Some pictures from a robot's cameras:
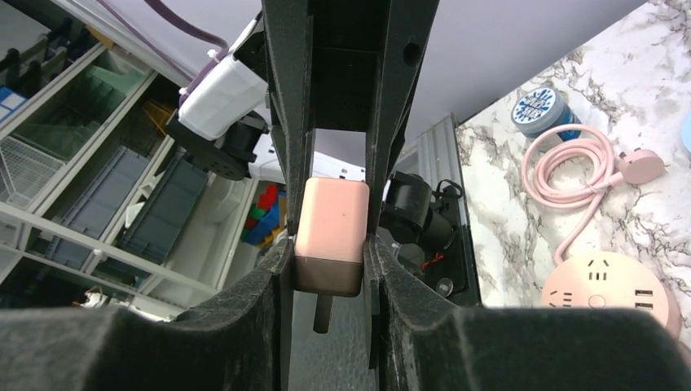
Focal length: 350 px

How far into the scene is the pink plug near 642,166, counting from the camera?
Close to 37.3 centimeters.
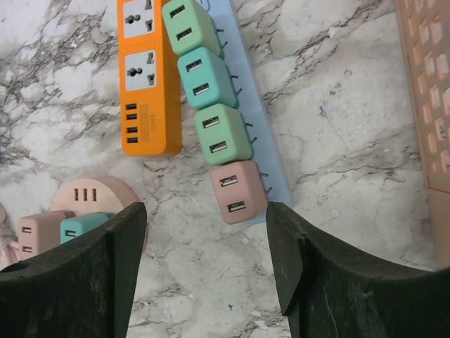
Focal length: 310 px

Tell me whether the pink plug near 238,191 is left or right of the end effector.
The pink plug near 238,191? right.
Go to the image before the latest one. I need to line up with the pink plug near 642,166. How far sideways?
Around 32.4 centimeters right.
